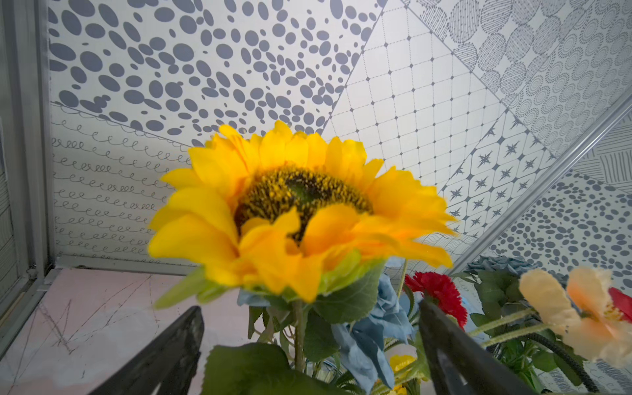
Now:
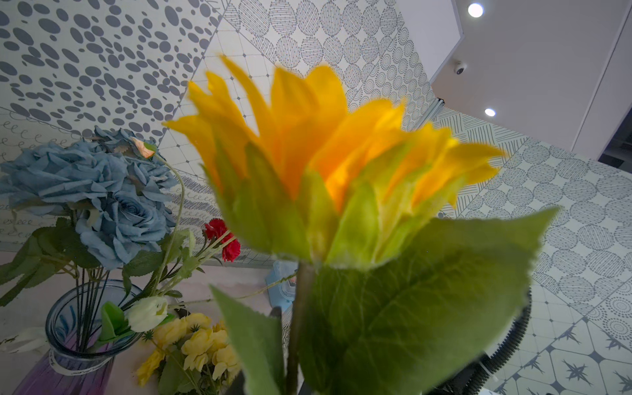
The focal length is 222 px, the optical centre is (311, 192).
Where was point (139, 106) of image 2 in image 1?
[293, 124]
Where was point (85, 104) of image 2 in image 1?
[248, 130]
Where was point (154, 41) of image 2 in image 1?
[315, 44]
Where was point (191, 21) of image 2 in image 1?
[355, 8]
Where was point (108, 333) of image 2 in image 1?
out of view
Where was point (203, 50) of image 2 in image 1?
[364, 43]
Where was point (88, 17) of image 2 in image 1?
[257, 33]
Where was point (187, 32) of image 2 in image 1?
[349, 23]
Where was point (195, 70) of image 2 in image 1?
[351, 70]
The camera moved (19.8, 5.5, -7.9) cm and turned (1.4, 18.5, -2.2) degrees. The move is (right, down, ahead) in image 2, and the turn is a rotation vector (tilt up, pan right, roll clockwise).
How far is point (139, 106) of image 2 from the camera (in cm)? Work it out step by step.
Same point in image 1: (293, 124)
Lens distortion: small
Without the rotation = (293, 124) rotated by (-1.4, -18.5, 2.2) degrees = (219, 123)
Shift in x = 219 - 139 = 80 px
Pixels from centre = 219 - 311 = -92 px
Depth = (focal length · move right - pixels from centre · move ahead) / shift = (222 · 19.8 - (-92) · (-7.9)) / 80 = (4395.6 - 726.8) / 80 = 3668.8 / 80 = 45.9 cm
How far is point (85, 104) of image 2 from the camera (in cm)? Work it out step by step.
Same point in image 1: (248, 130)
Lens distortion: small
Without the rotation = (248, 130) rotated by (-1.4, -18.5, 2.2) degrees = (163, 122)
Shift in x = 163 - 85 = 78 px
Pixels from centre = 163 - 311 = -148 px
Depth = (focal length · move right - pixels from centre · move ahead) / shift = (222 · 19.8 - (-148) · (-7.9)) / 78 = (4395.6 - 1169.2) / 78 = 3226.4 / 78 = 41.4 cm
